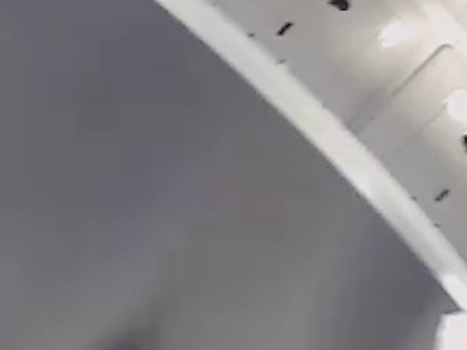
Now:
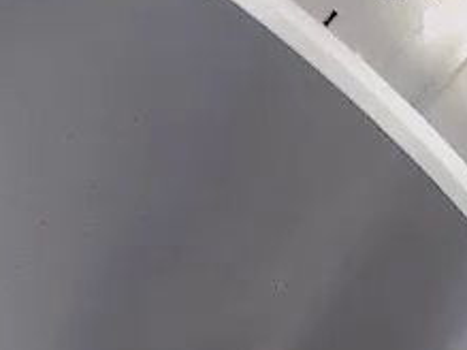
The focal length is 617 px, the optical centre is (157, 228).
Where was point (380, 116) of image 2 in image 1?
[304, 121]
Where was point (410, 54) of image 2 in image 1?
[359, 63]
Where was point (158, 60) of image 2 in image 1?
[114, 69]
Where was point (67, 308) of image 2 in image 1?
[28, 273]
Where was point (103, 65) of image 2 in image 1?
[67, 71]
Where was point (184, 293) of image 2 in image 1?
[126, 264]
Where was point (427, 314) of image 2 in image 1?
[342, 295]
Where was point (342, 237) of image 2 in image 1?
[264, 224]
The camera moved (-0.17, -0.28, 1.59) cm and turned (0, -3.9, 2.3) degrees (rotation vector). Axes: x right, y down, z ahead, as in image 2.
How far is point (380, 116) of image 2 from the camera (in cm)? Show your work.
In image 1: (304, 121)
Lens distortion: too large to triangulate
Depth ≈ 8.2 cm
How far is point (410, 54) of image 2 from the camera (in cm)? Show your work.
In image 1: (359, 63)
Lens distortion: too large to triangulate
Depth ≈ 18.6 cm
